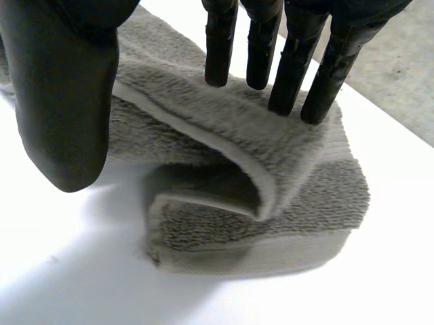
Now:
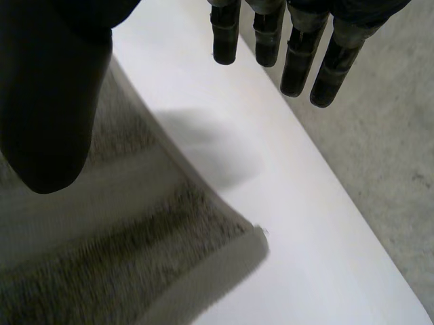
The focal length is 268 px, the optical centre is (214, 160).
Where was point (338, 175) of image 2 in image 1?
[427, 140]
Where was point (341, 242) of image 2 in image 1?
out of view
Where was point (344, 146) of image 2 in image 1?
[427, 115]
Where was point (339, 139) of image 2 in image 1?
[420, 111]
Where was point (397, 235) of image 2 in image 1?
out of view
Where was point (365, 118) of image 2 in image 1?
out of view
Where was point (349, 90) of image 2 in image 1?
[418, 69]
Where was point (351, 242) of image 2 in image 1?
out of view
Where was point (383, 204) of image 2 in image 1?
out of view
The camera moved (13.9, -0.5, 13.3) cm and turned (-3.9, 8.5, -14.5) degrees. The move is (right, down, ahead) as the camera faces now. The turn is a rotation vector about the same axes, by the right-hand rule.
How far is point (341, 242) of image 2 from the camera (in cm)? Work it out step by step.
In image 1: out of view, so can't triangulate
Estimated depth ~ 40.0 cm
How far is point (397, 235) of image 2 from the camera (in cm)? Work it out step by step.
In image 1: out of view, so can't triangulate
Estimated depth ~ 45.4 cm
